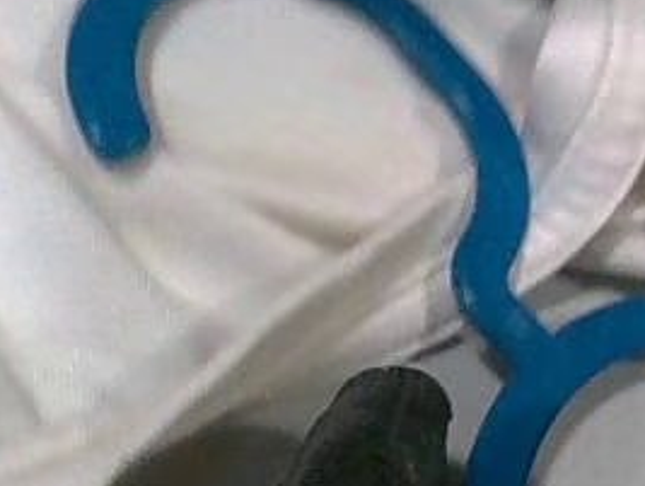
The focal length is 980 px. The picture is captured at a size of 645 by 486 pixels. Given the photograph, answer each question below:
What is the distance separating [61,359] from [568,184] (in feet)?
0.222

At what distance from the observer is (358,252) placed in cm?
11.6

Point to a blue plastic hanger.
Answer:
(501, 250)

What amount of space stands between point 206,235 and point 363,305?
20mm

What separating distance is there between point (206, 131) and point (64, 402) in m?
0.039

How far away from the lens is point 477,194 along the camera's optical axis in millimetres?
128

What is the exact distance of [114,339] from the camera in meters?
0.106

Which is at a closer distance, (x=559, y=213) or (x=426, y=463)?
(x=426, y=463)

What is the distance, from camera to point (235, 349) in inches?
4.08

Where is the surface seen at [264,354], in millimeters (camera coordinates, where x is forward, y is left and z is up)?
(108, 6, -12)

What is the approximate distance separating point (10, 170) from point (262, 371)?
0.035 meters

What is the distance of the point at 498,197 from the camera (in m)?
0.128

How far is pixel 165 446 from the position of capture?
10.2 centimetres

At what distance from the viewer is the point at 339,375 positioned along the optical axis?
11.8 cm

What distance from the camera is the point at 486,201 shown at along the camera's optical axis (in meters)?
0.128

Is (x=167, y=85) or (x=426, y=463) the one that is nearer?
(x=426, y=463)

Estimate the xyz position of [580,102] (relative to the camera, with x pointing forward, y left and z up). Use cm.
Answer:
(13.2, -3.6, 1.9)
